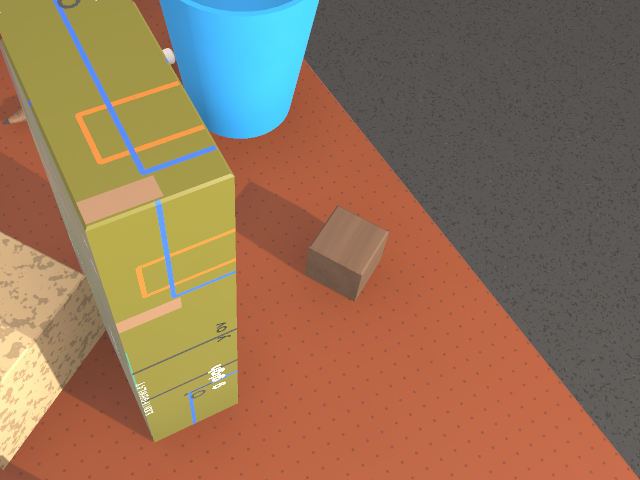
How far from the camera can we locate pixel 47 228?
40.5cm

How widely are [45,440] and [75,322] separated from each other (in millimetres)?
57

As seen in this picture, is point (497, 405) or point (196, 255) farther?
point (497, 405)

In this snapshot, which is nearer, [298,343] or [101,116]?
[101,116]

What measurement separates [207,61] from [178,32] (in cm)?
2.0

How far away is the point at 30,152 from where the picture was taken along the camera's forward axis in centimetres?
43.0

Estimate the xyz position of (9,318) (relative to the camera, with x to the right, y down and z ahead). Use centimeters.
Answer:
(-12.8, 3.2, 31.6)

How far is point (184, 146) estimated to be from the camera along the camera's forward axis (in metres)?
0.212

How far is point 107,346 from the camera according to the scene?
0.374m

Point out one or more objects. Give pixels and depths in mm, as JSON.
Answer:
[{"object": "box", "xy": [134, 197], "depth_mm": 202}]

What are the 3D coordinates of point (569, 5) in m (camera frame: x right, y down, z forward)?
(0.501, -0.471, 1.546)

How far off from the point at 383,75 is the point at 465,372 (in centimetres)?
108.4

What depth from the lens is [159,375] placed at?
0.293m

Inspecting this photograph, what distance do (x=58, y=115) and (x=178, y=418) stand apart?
0.560 feet

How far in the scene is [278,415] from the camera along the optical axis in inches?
14.32

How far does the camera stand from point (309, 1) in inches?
14.47

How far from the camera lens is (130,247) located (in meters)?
0.213

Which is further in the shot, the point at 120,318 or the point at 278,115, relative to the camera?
the point at 278,115
